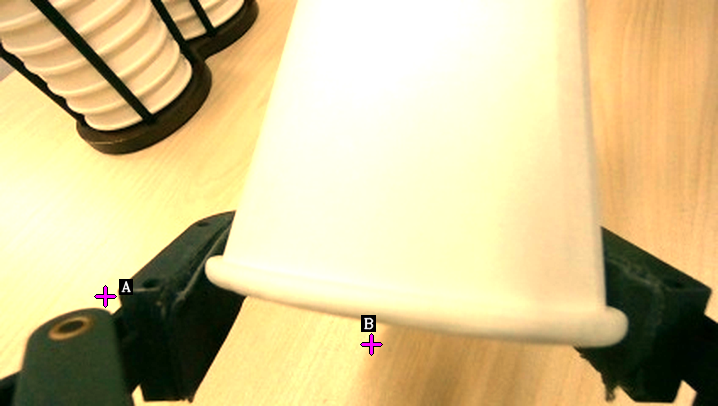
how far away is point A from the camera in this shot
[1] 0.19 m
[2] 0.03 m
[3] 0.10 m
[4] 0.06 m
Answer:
[1] 0.19 m
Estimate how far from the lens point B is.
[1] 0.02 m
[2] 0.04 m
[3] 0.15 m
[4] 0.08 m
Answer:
[3] 0.15 m
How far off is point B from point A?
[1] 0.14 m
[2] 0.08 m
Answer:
[1] 0.14 m
